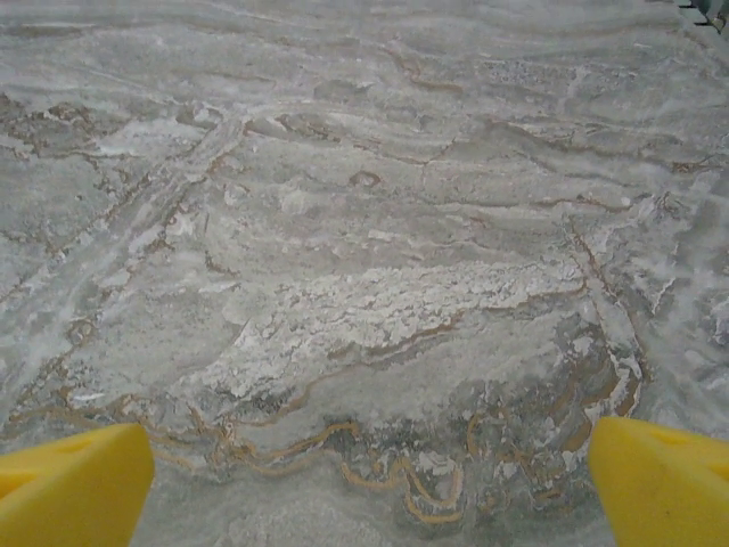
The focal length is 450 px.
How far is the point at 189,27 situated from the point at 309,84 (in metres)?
0.11

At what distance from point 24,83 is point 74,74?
1.09 inches

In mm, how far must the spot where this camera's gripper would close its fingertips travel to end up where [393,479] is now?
54

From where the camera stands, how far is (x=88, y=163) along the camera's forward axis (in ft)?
0.73

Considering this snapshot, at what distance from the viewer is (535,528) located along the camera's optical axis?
13.1 centimetres

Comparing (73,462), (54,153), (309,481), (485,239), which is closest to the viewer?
(73,462)

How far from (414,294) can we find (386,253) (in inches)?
0.91

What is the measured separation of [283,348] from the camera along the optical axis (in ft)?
0.54

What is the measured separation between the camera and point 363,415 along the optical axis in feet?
0.49

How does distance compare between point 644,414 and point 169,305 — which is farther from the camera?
point 169,305

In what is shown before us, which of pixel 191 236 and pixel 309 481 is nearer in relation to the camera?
pixel 309 481

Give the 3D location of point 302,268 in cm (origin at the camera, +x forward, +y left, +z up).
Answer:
(18.5, 2.6, 0.2)

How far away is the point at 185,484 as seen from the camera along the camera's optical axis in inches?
5.38

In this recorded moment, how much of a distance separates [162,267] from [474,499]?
0.15 m

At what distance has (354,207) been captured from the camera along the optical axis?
0.673ft

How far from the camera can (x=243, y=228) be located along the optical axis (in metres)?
0.20

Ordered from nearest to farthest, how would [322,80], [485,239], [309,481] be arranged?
[309,481] < [485,239] < [322,80]

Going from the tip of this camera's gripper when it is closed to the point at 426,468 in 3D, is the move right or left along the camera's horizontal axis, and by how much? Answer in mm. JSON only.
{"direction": "right", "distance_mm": 18}

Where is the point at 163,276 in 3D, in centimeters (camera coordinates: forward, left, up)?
(18.3, 8.3, -0.1)

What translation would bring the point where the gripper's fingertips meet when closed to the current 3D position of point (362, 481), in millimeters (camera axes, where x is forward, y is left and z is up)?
(45, 2, -29)

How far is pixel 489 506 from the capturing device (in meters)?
0.13

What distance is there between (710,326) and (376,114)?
18.4cm

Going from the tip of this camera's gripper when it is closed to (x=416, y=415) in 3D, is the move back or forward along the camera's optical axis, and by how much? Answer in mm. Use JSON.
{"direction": "forward", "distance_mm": 56}

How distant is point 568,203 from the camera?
0.682 feet

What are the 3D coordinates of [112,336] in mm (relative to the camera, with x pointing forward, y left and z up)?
(166, 96, -24)

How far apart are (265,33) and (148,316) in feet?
0.72

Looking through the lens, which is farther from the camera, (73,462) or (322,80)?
(322,80)
